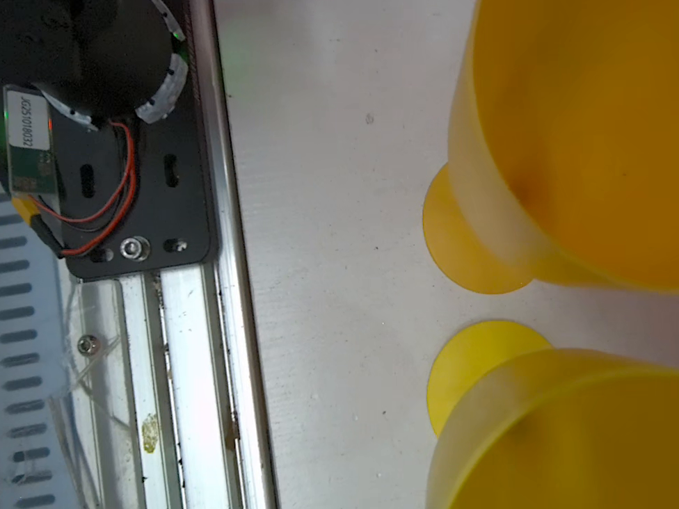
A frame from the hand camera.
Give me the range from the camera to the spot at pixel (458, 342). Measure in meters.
0.238m, roughly.

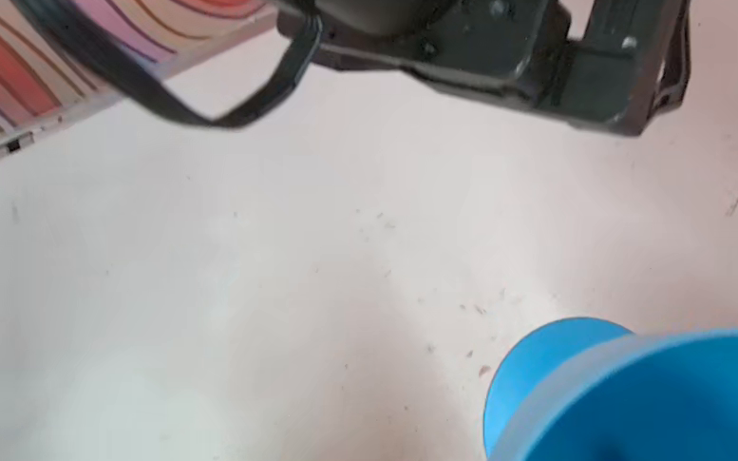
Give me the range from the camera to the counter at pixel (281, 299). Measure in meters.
0.423m, roughly.

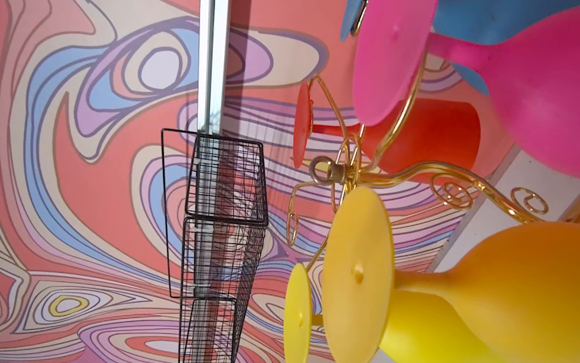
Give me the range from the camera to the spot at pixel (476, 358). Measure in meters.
0.232m, roughly.

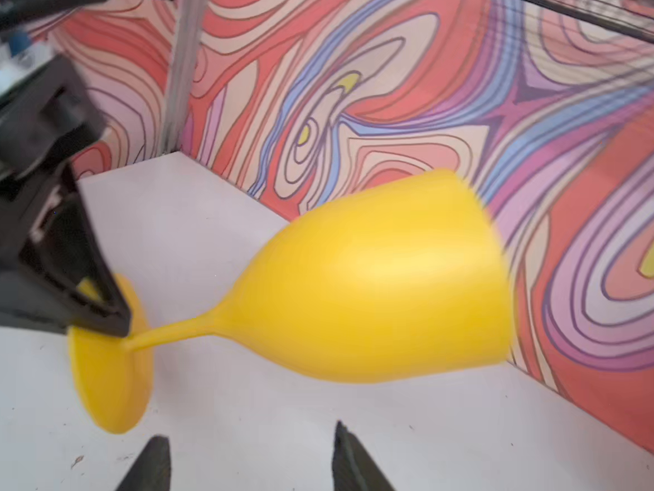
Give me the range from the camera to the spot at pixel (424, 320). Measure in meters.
0.140m, roughly.

